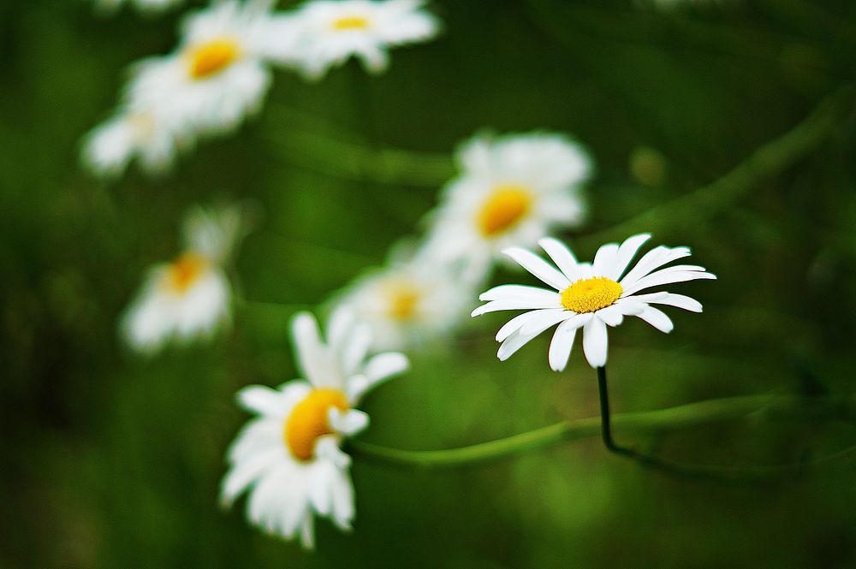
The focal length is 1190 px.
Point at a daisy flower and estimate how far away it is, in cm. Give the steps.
Position in the image: (589, 295)
Opposite edges: (474, 316), (712, 275)
Span in pixels = √((712 − 474)² + (316 − 275)²) = 242 px
Real span ≈ 4.6 cm
Depth = focal length × real span / span in pixels = 1190 × 4.6 / 242 = 22.6 cm
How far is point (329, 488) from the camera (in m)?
0.26
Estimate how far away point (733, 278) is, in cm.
39.4
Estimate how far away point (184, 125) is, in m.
0.39
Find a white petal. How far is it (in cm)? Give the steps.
Position in the image: (666, 279)
Opposite edges: (622, 285), (715, 275)
Span in pixels = √((715 − 622)² + (285 − 275)²) = 94 px
Real span ≈ 1.7 cm
Depth = focal length × real span / span in pixels = 1190 × 1.7 / 94 = 21.5 cm
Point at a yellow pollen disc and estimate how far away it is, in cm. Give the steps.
Position in the image: (311, 421)
Opposite edges: (291, 453), (333, 389)
Span in pixels = √((333 − 291)² + (453 − 389)²) = 77 px
Real span ≈ 1.8 cm
Depth = focal length × real span / span in pixels = 1190 × 1.8 / 77 = 27.8 cm
